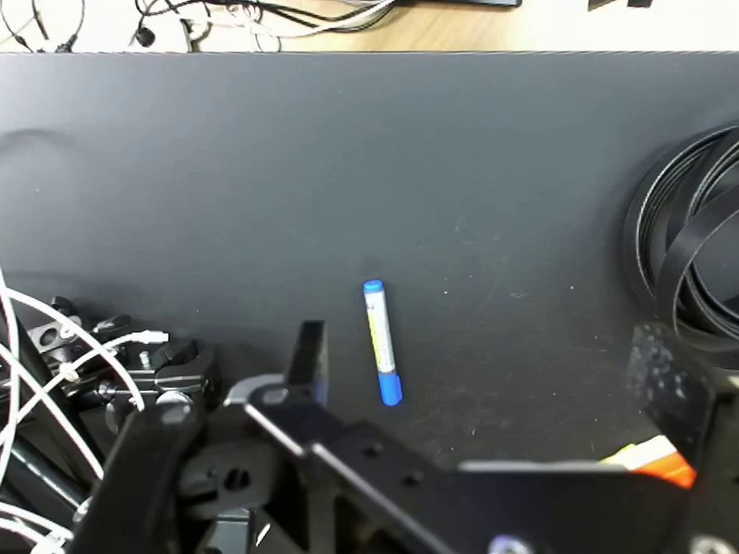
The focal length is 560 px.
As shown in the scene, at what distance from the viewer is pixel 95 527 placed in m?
0.082

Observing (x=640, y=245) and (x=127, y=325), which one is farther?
(x=127, y=325)

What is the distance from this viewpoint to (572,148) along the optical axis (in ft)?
1.641

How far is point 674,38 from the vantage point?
47.51 inches

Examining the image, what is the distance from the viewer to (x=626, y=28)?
126.7 centimetres

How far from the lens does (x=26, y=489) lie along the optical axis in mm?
473

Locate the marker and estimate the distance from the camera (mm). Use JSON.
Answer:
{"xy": [380, 338], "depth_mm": 533}

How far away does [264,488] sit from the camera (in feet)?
0.382

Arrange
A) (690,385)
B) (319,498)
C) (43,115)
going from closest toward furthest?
(319,498) → (690,385) → (43,115)

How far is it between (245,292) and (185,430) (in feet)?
1.454

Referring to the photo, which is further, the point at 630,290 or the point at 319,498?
the point at 630,290

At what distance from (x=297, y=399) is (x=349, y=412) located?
47.9cm

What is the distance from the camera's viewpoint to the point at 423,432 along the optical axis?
0.587 metres

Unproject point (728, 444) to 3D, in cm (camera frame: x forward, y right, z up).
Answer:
(9.3, 6.0, -2.8)

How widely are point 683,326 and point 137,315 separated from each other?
52.1 cm

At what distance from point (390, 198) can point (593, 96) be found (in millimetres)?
196

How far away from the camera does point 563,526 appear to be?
84mm

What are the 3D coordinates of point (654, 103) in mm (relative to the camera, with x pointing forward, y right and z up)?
(490, 248, 151)
